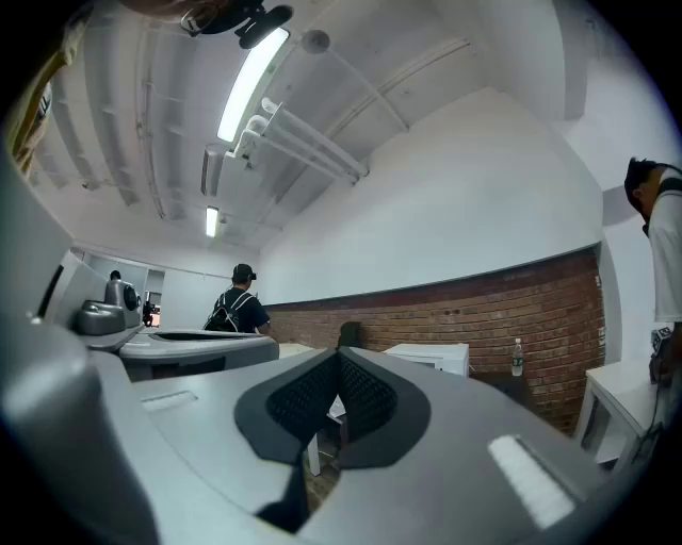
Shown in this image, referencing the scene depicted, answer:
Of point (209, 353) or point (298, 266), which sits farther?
point (298, 266)

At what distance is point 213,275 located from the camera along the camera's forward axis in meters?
3.713

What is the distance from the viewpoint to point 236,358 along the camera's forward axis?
8.4 cm

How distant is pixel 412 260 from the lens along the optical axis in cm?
121.1

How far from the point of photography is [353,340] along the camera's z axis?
1.530 metres

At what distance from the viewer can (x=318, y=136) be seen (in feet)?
4.266

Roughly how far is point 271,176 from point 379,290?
2.309m

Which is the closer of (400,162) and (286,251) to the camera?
(400,162)

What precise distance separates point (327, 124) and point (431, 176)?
1.297m

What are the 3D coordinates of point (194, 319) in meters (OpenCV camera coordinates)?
(-3.756, 1.266, 3.208)

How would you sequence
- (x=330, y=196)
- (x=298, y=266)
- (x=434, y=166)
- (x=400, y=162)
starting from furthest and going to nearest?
(x=298, y=266) → (x=330, y=196) → (x=400, y=162) → (x=434, y=166)

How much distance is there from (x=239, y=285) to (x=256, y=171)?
1.346 metres

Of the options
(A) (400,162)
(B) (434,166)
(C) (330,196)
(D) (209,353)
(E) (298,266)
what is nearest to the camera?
(D) (209,353)

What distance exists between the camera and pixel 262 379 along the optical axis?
6.0cm

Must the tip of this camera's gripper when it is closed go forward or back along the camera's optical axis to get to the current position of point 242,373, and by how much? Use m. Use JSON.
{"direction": "back", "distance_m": 0.045}

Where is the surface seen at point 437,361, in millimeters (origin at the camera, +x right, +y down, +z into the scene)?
(473, 443, 655)

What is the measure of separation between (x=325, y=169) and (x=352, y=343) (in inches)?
75.10

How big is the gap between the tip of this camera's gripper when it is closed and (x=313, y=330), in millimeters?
2355

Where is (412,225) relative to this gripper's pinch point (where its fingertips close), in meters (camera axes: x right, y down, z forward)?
(0.611, -0.434, 1.140)

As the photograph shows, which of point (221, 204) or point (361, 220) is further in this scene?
point (221, 204)

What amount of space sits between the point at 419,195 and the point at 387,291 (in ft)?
2.889

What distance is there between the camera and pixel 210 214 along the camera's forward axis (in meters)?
2.412

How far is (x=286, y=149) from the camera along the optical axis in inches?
53.58

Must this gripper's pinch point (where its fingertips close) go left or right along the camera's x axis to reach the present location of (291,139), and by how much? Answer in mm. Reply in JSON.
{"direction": "left", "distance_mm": 478}

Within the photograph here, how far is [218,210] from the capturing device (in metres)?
2.524

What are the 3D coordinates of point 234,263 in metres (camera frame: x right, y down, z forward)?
(-2.994, -0.210, 4.099)

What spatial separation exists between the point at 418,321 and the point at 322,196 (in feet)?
7.240
